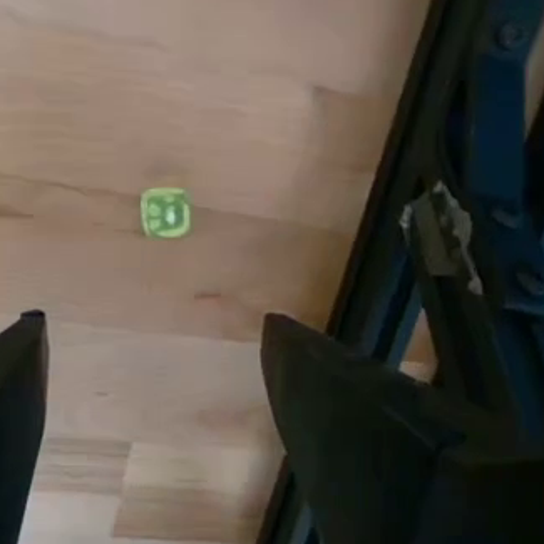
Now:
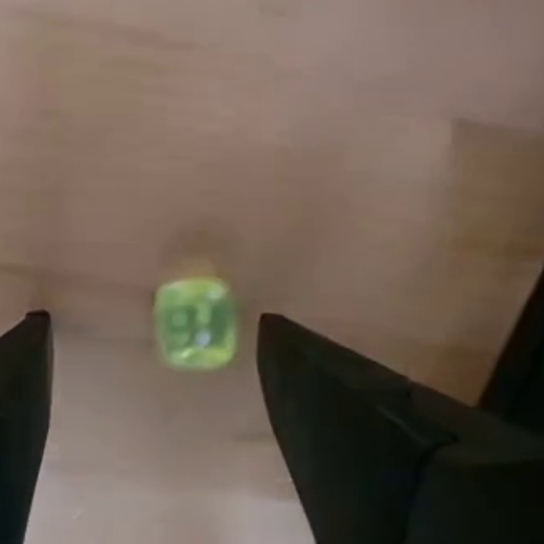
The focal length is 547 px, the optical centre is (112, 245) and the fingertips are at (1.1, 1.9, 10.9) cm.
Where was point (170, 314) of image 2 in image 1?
[149, 208]
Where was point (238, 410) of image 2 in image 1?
[195, 274]
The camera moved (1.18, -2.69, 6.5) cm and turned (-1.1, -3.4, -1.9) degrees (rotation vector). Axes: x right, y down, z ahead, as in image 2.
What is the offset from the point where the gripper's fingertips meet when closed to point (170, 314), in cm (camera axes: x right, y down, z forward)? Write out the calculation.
Match in image 1: (149, 208)
Lens distortion: small
With the camera's turn undone = (149, 208) rotated by (1.1, 3.4, 1.9) degrees = (183, 199)
Shift in y = 199 - 314 = -115 px
Pixels from centre = 199 - 245 = -46 px
Depth = (focal length * move down - pixels from centre * move ahead) / shift = (547 * (-2.69) - (-46) * 6.5) / (-115) = (-1471.43 - (-299)) / (-115) = -1172.43 / (-115) = 10.2 cm
Right of the camera = (x - centre x) * depth / focal length = (170 - 112) * 10.2 / 547 = 1.1 cm
Down from the camera = (y - centre y) * depth / focal length = (314 - 245) * 10.2 / 547 = 1.3 cm
Offset = (right, down, depth) - fingertips = (1.1, 1.3, 10.2) - (1.1, 1.9, 10.9) = (0.0, -0.6, -0.7) cm
If I closed now, would that point be between the fingertips? yes
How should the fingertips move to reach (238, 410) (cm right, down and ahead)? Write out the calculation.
Match in image 1: (195, 274)
Lens distortion: small
With the camera's turn undone = (195, 274) rotated by (1.1, 3.4, 1.9) degrees = (228, 267)
Shift in y = 267 - 410 = -143 px
Pixels from centre = 267 - 245 = 22 px
Depth = (focal length * move down - pixels from centre * move ahead) / shift = (547 * (-2.69) - 22 * 6.5) / (-143) = (-1471.43 - 143) / (-143) = -1614.43 / (-143) = 11.3 cm
Right of the camera = (x - centre x) * depth / focal length = (238 - 112) * 11.3 / 547 = 2.6 cm
Down from the camera = (y - centre y) * depth / focal length = (410 - 245) * 11.3 / 547 = 3.4 cm
Offset = (right, down, depth) - fingertips = (2.6, 3.4, 11.3) - (1.1, 1.9, 10.9) = (1.5, 1.5, 0.4) cm
If I closed now, would that point be between the fingertips? maybe
